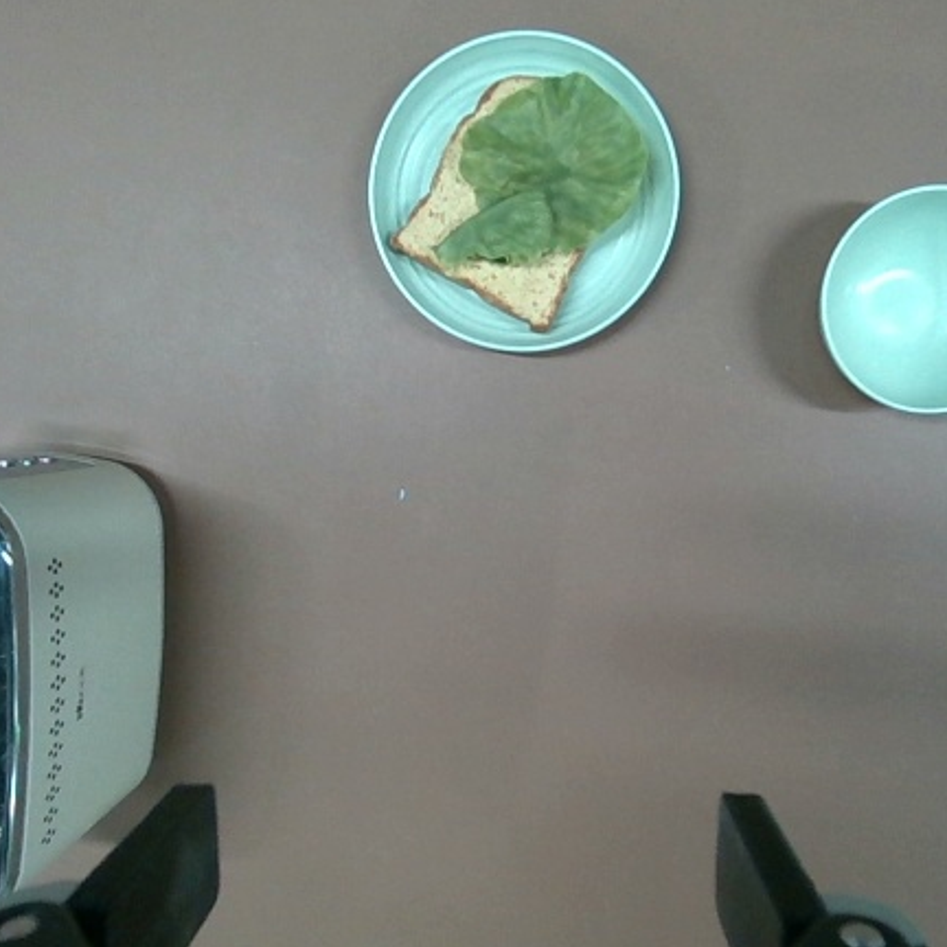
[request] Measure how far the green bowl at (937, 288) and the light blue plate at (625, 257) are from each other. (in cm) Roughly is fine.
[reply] Close to 20 cm.
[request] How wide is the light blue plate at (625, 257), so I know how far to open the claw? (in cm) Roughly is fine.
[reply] It's about 20 cm across.
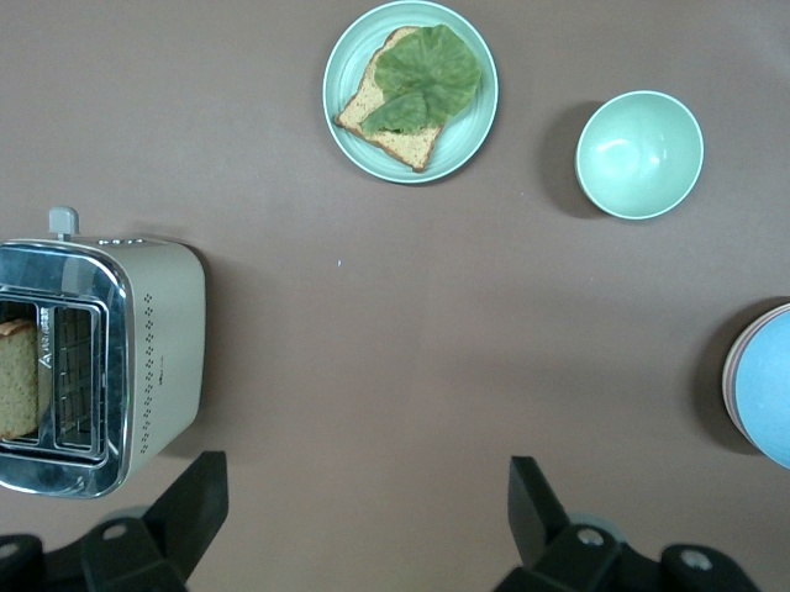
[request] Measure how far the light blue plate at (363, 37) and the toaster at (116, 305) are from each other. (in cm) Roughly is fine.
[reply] Close to 39 cm.
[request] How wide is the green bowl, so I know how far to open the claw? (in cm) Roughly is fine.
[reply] It's about 14 cm across.
